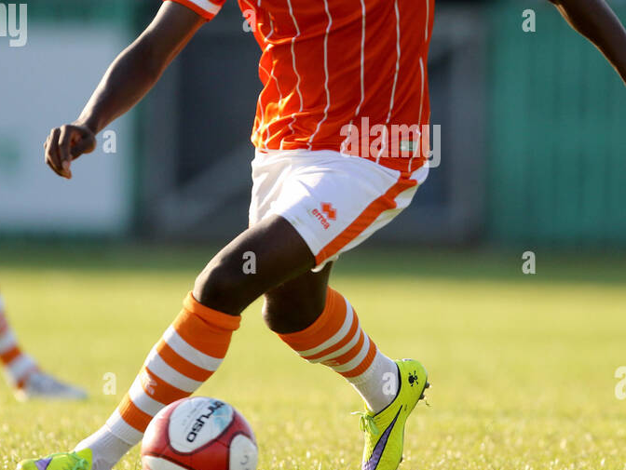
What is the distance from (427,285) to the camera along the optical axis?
12434 mm

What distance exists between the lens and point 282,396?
24.0ft

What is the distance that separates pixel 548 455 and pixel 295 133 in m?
1.57

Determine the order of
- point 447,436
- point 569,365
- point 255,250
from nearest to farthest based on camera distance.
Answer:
point 255,250
point 447,436
point 569,365

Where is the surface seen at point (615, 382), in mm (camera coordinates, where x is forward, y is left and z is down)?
(7953, -1536, 749)

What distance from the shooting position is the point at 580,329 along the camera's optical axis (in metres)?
10.1

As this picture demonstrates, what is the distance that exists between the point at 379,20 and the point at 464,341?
476 centimetres

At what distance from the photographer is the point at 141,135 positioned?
49.6ft

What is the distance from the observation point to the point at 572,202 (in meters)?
15.0

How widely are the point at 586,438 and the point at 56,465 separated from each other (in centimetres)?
228

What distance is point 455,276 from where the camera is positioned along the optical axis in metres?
13.1

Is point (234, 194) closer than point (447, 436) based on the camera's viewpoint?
No

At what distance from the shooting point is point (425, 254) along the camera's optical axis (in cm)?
1492

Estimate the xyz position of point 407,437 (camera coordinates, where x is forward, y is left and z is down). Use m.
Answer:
(6.13, -0.37, 0.79)

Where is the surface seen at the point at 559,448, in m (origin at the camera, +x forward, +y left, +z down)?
(5.82, -0.91, 0.79)

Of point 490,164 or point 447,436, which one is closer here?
point 447,436

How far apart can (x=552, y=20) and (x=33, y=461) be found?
1097 cm

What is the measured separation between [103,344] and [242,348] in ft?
2.73

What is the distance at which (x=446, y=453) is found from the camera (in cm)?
571

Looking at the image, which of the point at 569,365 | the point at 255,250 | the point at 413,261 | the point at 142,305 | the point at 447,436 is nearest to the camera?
the point at 255,250

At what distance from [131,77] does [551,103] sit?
10596 millimetres

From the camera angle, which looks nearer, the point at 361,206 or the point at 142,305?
the point at 361,206

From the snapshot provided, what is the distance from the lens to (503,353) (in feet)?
29.6
